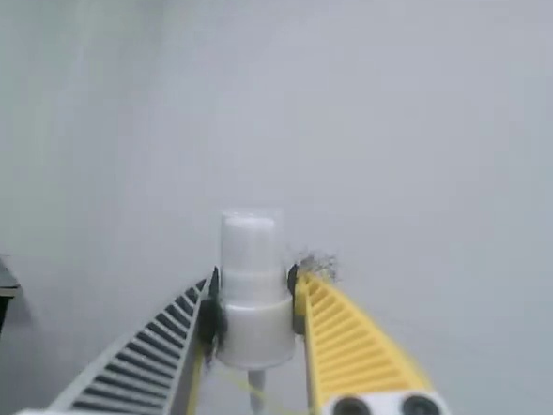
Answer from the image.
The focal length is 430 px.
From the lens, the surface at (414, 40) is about 20.3 in away.
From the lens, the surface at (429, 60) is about 19.6 in away.
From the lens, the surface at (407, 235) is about 18.9 in away.
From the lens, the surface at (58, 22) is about 39.8 in away.
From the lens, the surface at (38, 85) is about 39.7 in away.
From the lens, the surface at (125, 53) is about 35.7 in away.
